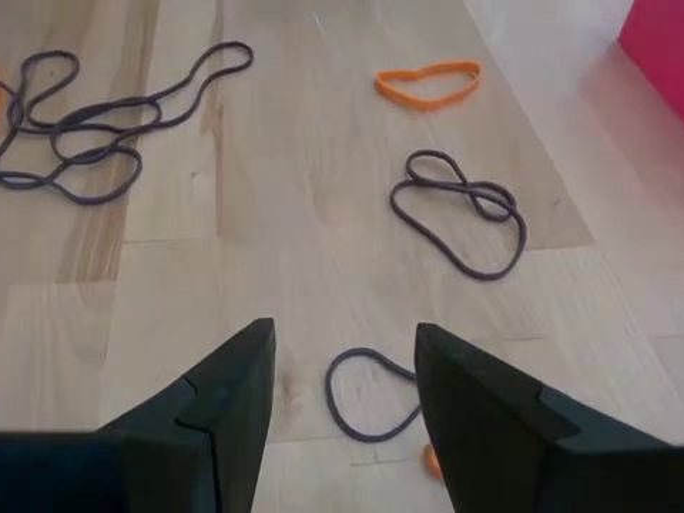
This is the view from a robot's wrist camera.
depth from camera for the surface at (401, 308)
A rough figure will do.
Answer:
21 centimetres
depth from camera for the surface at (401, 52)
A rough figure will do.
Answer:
32 centimetres
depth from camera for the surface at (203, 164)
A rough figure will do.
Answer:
24 centimetres
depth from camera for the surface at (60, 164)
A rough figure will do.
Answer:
23 centimetres
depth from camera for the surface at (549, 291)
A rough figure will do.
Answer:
22 centimetres
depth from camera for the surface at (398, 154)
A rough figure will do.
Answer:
26 centimetres
